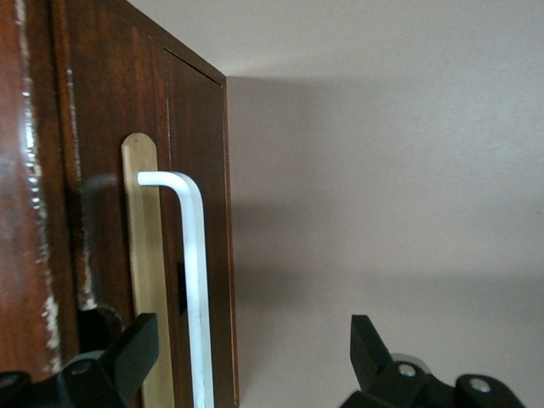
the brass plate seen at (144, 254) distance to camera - 19.6 cm.
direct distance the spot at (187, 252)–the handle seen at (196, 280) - 1.6 cm.
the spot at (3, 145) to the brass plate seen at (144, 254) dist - 9.2 cm.
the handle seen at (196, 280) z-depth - 18.0 cm.
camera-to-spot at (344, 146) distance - 30.1 cm.
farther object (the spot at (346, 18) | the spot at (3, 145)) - The spot at (346, 18).
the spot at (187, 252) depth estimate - 18.1 cm.
